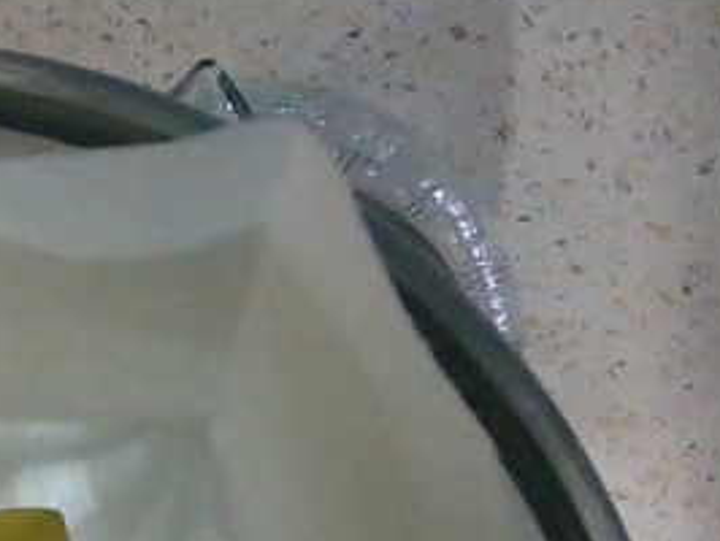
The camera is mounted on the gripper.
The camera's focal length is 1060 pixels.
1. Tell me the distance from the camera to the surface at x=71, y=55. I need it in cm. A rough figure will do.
approx. 24 cm
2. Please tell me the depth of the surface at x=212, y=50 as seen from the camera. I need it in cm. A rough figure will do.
approx. 24 cm
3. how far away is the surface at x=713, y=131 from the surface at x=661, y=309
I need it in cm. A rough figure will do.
approx. 4 cm
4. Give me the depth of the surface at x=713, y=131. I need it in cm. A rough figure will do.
approx. 23 cm
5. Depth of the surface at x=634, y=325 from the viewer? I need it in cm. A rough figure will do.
approx. 24 cm
